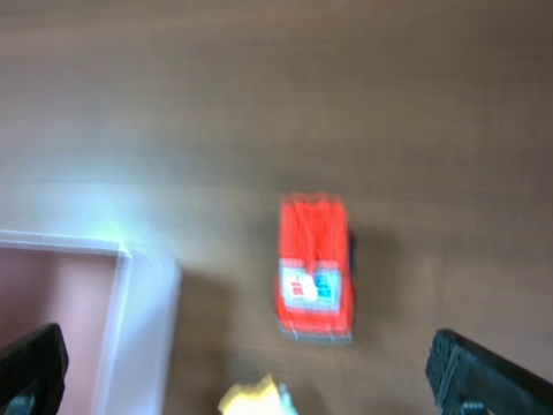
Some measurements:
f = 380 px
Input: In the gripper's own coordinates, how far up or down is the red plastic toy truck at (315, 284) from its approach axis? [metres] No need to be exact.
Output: The up/down offset of the red plastic toy truck at (315, 284) from the tool axis, in the gripper's frame, is 0.09 m down.
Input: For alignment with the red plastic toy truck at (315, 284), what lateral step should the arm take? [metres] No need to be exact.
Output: The left-right offset of the red plastic toy truck at (315, 284) with respect to the end effector is 0.04 m right.
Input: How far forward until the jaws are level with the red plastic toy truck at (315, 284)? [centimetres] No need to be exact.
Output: The forward offset of the red plastic toy truck at (315, 284) from the gripper's fingertips along the approach axis is 14 cm.
